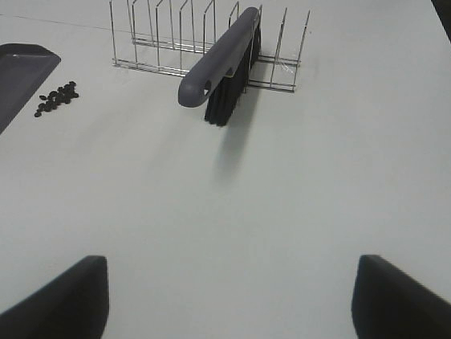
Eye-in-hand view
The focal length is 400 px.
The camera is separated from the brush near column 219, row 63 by 445 mm.
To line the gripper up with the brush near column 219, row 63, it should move 6 mm to the left and 32 mm up.
